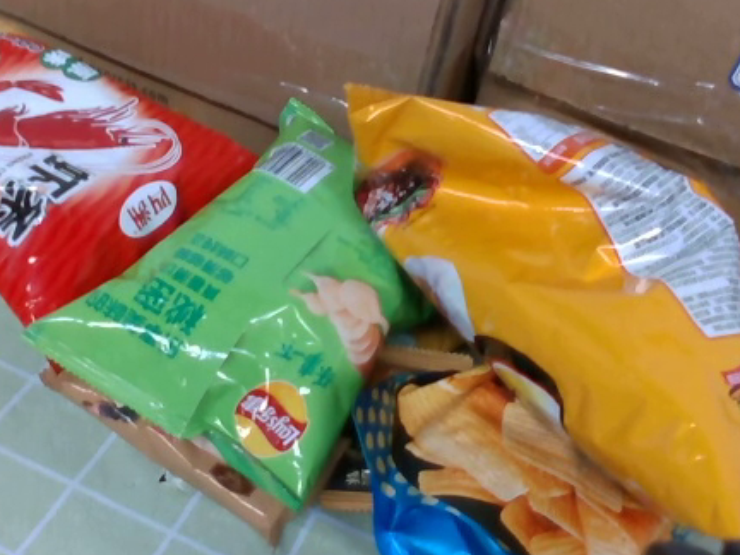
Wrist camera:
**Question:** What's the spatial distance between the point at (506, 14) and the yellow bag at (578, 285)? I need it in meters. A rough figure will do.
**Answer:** They're about 0.18m apart.

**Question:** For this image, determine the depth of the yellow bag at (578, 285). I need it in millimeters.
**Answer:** Its depth is about 374mm.

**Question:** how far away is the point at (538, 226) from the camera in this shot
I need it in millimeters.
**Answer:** It's about 400mm away.

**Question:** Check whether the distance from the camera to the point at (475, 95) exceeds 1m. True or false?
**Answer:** false

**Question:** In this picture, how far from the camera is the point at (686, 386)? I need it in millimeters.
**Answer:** That's 336mm.

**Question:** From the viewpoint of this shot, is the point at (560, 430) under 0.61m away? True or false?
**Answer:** true

